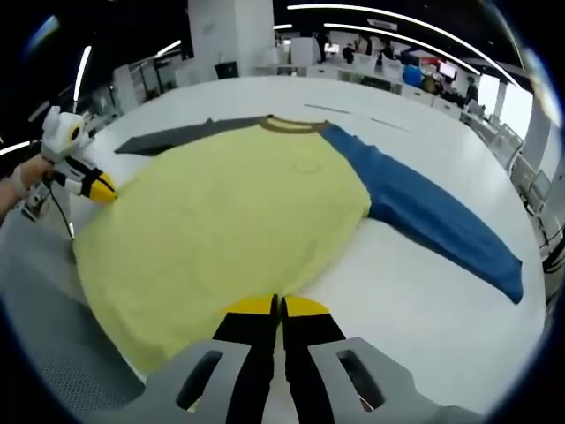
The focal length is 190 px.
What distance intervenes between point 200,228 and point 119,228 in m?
0.130

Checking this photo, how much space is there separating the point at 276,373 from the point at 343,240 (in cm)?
11.4

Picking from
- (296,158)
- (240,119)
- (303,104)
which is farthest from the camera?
(303,104)

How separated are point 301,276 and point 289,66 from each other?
2650 millimetres

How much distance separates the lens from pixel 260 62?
204.1 cm

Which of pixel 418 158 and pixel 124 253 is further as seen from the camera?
pixel 418 158

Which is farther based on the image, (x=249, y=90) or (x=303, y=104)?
(x=249, y=90)

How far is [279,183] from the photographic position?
20.5 cm

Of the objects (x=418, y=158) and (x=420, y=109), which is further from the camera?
(x=420, y=109)

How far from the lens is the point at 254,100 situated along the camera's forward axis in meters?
0.491

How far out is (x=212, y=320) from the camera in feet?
0.349

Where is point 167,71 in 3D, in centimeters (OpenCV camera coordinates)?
(-317.6, -398.8, 345.3)

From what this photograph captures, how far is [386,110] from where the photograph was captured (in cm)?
42.7

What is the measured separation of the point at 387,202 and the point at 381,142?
0.167 meters

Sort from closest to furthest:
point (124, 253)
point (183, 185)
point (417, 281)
point (417, 281) < point (124, 253) < point (183, 185)

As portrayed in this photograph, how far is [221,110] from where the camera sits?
1.458 feet

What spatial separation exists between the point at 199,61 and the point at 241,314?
11.889 feet

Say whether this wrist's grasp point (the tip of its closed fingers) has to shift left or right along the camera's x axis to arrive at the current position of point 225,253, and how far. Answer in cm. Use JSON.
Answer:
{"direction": "left", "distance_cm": 5.5}

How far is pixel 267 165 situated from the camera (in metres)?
0.232

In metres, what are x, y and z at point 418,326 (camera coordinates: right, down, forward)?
(0.106, 0.087, 0.093)

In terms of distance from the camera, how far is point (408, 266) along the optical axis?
0.426 ft

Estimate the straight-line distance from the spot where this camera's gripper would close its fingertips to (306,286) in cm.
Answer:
0.9

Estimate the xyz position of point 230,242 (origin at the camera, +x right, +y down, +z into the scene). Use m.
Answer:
(-0.041, 0.025, 0.153)

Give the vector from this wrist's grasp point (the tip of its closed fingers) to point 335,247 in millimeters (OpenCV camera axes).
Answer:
(34, -27, 17)

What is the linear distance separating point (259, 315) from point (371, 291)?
0.088 m

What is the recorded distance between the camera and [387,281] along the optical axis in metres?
0.124

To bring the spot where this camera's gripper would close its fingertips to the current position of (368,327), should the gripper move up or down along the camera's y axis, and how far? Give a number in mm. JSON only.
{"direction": "down", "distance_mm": 25}
